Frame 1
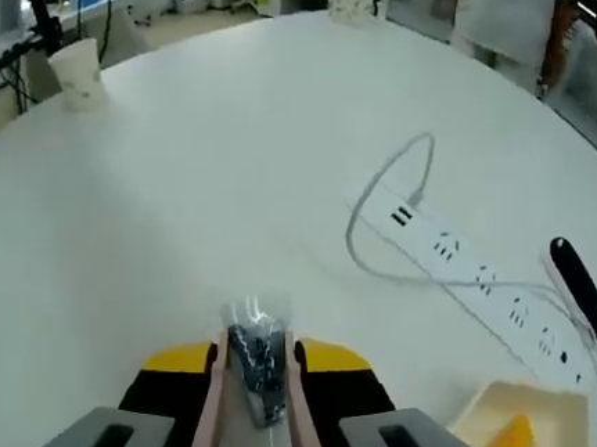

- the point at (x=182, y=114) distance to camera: 11.1 in.
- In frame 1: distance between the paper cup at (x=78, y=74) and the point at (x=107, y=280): 11.1 in.
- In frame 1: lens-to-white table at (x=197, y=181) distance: 8.8 in.
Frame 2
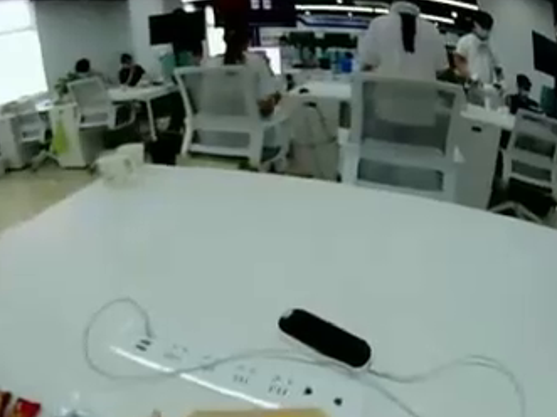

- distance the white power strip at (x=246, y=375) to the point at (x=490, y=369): 11.8 in.
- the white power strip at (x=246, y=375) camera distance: 13.6 in.
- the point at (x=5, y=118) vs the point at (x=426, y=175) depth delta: 74.4 in.
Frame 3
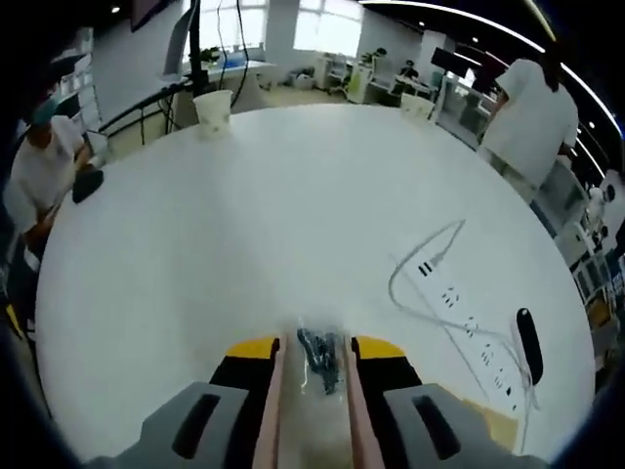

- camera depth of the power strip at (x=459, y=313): 6.6 in.
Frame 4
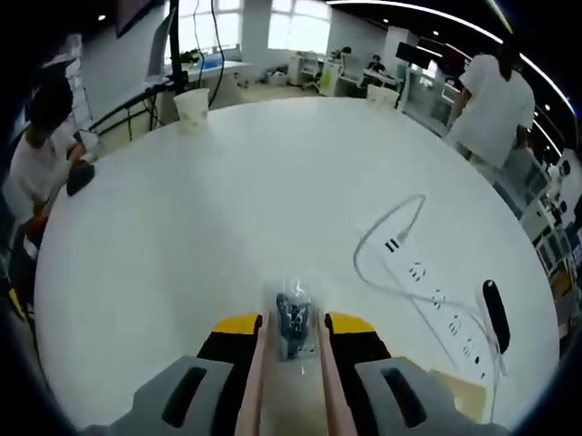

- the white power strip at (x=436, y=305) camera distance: 6.0 in.
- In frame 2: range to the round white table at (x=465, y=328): 16.3 in.
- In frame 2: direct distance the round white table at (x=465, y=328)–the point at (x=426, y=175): 45.1 in.
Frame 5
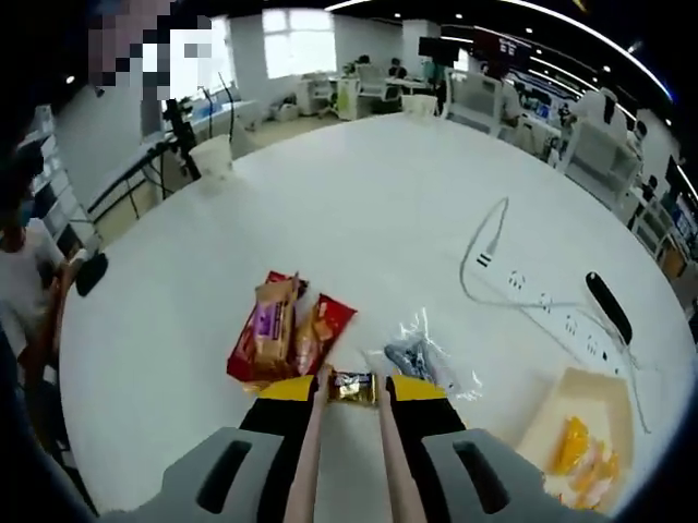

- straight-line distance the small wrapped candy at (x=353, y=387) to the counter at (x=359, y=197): 8.8 in.
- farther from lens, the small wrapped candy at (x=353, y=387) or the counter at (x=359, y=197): The counter.
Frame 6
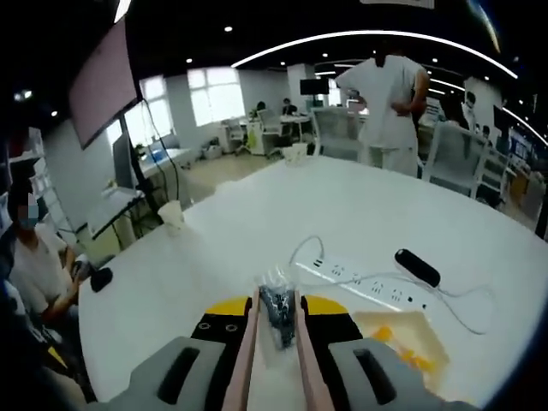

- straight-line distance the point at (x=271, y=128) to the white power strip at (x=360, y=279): 139.1 in.
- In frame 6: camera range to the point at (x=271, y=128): 131.3 in.
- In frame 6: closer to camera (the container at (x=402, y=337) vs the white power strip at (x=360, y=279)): The container.
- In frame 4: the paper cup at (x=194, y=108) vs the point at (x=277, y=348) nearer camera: The point at (x=277, y=348).
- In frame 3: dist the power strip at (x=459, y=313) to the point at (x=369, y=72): 145.1 in.
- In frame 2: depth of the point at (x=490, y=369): 13.8 in.
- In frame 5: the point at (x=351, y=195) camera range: 11.3 in.
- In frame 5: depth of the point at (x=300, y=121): 132.2 in.
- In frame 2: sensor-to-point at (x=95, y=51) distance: 199.2 in.
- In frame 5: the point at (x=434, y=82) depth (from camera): 96.3 in.
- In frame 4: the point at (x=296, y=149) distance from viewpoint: 11.6 in.
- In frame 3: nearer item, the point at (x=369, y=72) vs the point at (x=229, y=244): The point at (x=229, y=244).
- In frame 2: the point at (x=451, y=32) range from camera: 199.0 in.
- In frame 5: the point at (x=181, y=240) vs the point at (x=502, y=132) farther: The point at (x=502, y=132).
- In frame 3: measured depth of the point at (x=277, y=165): 10.8 in.
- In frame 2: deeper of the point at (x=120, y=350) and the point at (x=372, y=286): The point at (x=372, y=286).
